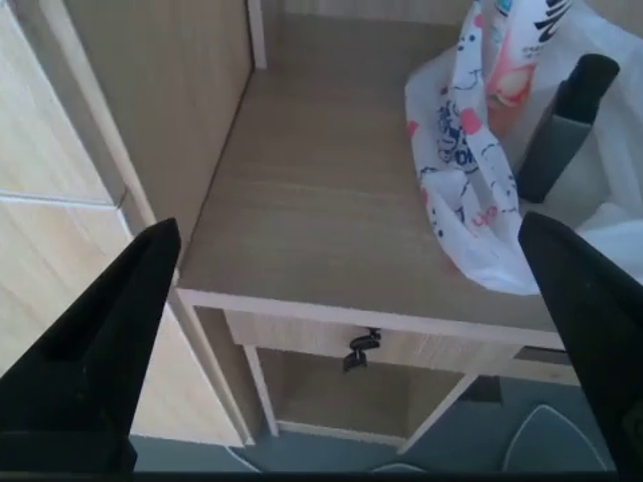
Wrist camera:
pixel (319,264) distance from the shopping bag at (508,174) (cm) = 17
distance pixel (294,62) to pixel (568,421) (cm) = 94
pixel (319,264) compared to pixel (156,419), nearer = pixel (319,264)
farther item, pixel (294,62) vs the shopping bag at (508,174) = pixel (294,62)
